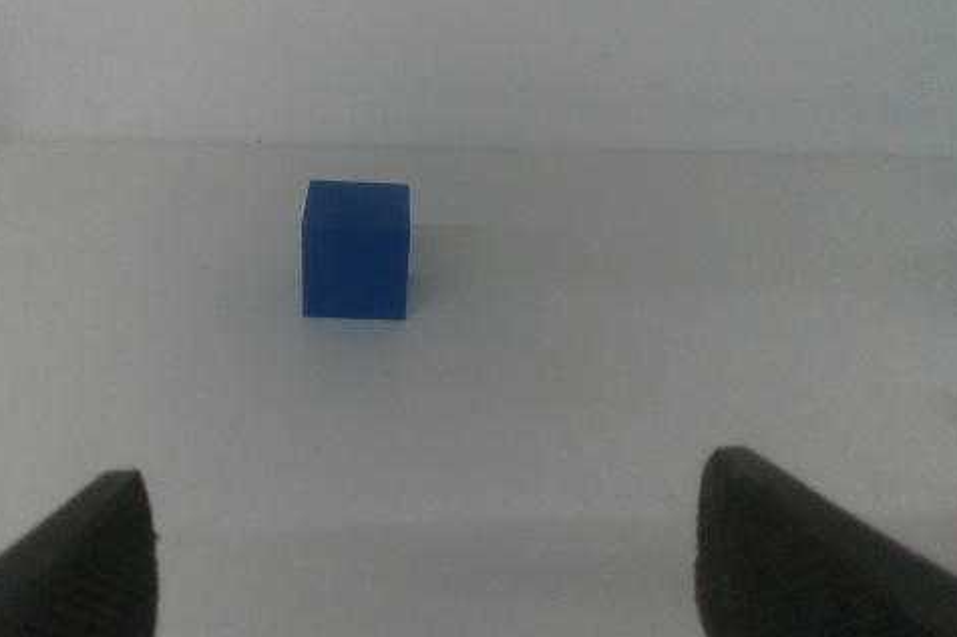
Let's figure out how wide the blue cube located at (356, 248) is. Use cm. Leave out the unit.
=> 4.9
How far is the blue cube located at (356, 248) from me, looking through this camera (cm)? Leave out the unit.
=> 41.6
